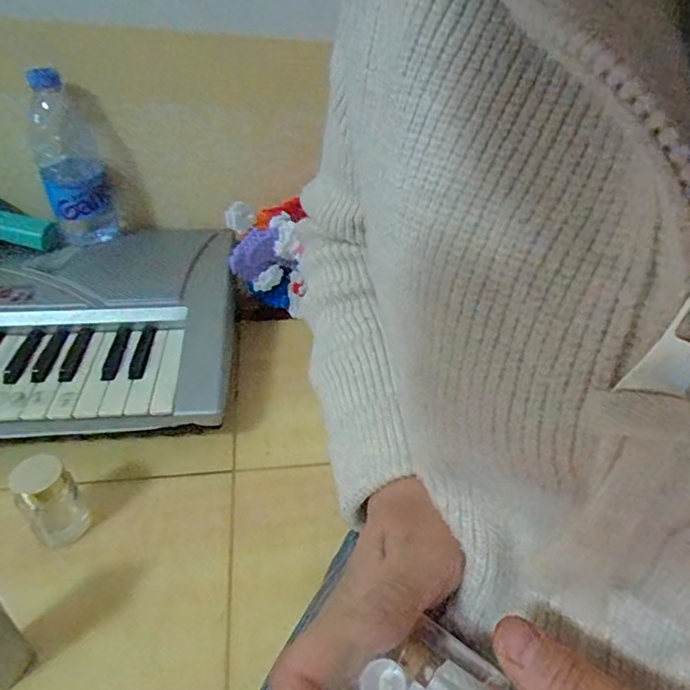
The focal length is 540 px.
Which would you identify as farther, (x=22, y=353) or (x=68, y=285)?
(x=68, y=285)

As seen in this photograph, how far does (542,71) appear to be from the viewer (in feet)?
0.465

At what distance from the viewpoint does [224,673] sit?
405 millimetres

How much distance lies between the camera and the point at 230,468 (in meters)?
0.540

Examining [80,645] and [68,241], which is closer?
[80,645]

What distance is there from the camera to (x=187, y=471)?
539 mm

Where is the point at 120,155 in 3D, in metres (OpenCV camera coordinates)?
(-0.284, -0.239, 0.685)

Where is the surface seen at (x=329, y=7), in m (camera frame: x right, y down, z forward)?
(-0.017, -0.379, 0.609)

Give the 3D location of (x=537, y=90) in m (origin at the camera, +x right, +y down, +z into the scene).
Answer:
(0.050, -0.067, 0.142)

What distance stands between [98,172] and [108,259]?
0.107 m

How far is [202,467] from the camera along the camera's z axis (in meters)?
0.543

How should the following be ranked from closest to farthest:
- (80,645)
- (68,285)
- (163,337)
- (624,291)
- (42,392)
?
1. (624,291)
2. (80,645)
3. (42,392)
4. (163,337)
5. (68,285)

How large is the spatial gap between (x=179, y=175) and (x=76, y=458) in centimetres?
41.1

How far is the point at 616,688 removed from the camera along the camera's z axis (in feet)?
0.571

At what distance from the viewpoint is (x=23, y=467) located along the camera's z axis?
43.5cm

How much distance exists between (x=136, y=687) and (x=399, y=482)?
0.285m

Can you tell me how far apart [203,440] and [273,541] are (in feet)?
0.460

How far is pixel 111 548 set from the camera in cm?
46.8

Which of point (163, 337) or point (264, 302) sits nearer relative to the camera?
point (163, 337)

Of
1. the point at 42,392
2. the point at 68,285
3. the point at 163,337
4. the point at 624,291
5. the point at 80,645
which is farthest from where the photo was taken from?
the point at 68,285

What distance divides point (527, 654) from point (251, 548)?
13.15 inches

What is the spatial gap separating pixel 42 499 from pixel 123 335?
0.209 meters

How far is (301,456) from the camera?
556 millimetres
